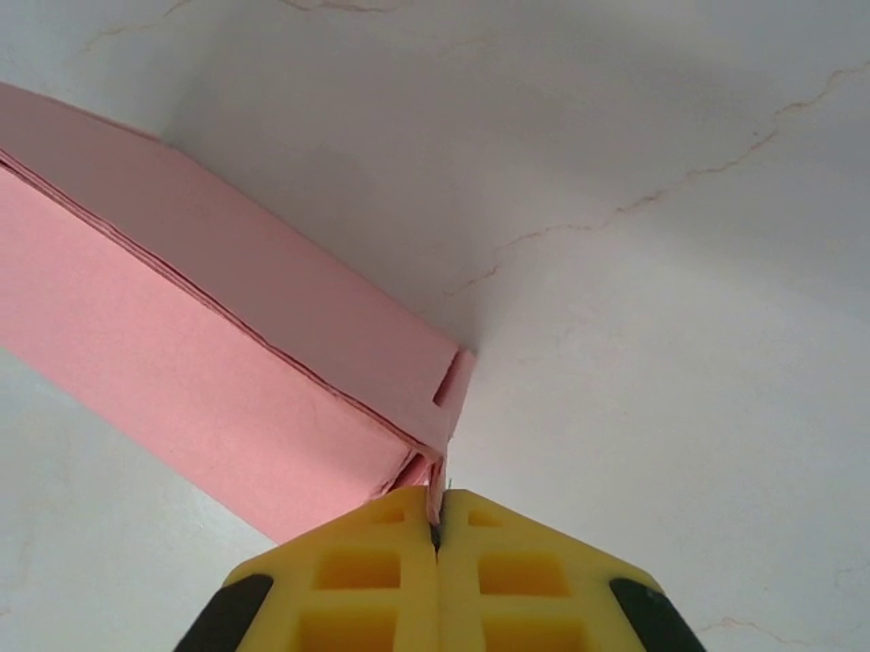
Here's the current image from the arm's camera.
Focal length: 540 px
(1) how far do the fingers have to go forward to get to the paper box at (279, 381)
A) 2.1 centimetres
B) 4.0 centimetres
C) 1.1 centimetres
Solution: A
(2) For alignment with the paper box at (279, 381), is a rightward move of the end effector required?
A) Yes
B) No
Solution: B
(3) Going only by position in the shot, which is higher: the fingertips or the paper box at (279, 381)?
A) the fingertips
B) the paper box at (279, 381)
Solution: B
